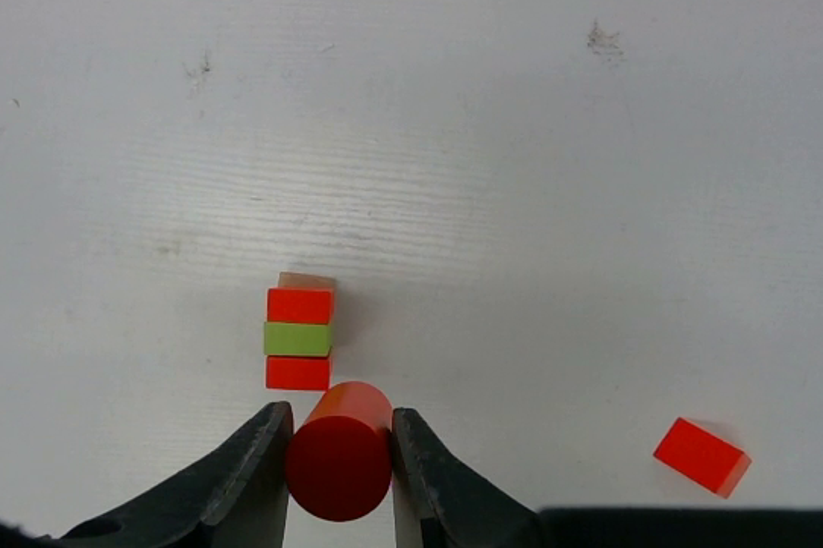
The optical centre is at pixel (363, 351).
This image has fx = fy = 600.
### Suppose the camera sits at the origin with axes x forward, y right, z up. Where, in meters, is the red cylinder?
(0.132, -0.006, -0.023)

